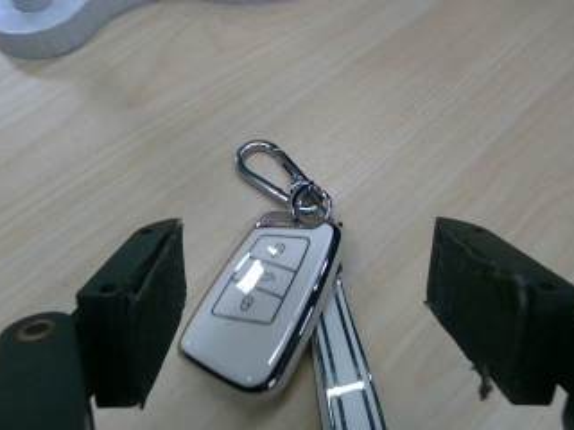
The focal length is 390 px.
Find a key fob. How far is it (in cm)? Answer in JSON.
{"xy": [253, 323], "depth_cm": 13.2}
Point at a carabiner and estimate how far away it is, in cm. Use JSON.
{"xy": [307, 192], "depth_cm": 16.5}
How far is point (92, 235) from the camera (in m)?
0.163
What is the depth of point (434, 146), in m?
0.189
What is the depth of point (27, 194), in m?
0.169
